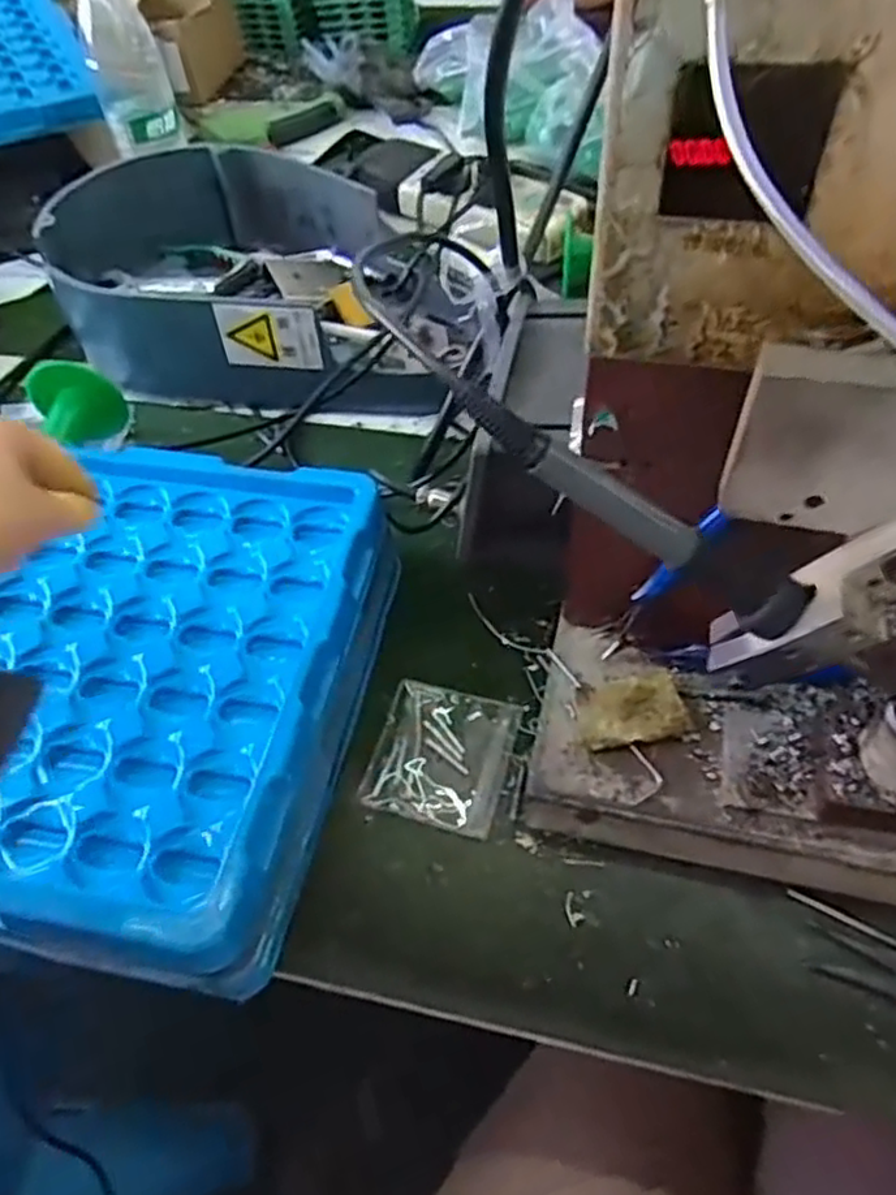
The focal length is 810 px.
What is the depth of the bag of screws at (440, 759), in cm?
44.5
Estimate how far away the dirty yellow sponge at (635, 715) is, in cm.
39.5
